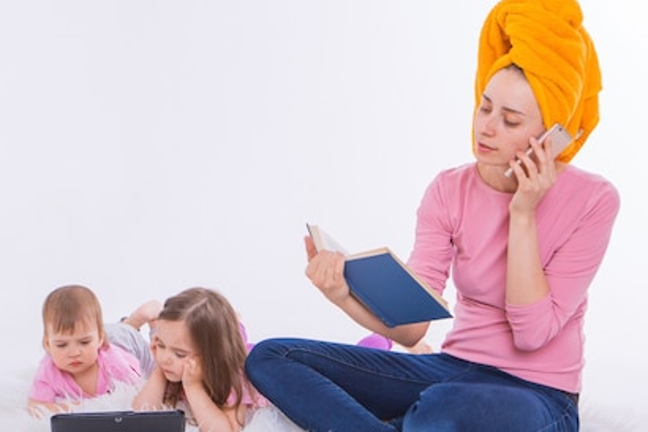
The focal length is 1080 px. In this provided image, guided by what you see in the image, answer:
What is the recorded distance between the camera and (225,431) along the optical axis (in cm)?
244

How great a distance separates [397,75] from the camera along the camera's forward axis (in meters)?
4.54

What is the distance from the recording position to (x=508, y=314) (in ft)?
7.28

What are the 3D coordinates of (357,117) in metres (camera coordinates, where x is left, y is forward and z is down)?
(-0.14, 4.45, -0.40)

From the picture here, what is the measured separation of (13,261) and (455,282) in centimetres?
215

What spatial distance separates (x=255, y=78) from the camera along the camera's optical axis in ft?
14.6

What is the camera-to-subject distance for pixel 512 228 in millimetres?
2183

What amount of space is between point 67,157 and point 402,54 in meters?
1.44

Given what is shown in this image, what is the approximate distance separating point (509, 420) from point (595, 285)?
7.23 ft

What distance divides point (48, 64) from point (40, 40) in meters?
0.11

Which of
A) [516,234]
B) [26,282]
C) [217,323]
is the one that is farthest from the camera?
[26,282]

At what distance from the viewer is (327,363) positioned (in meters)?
2.37

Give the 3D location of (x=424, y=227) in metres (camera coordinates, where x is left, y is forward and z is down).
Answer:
(-0.23, 2.45, 0.03)

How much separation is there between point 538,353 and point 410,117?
2.31 m

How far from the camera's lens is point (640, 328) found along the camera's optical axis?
3.88 metres

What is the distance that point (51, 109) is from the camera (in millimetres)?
4330

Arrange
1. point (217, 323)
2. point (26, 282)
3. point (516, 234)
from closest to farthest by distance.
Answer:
1. point (516, 234)
2. point (217, 323)
3. point (26, 282)

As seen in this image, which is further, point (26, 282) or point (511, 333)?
point (26, 282)

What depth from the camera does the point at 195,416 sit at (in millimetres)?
2479

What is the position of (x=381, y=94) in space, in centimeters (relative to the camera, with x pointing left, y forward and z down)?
(-24, 451, -51)

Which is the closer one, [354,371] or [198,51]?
[354,371]

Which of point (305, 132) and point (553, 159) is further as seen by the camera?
point (305, 132)

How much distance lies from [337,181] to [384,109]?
397 millimetres
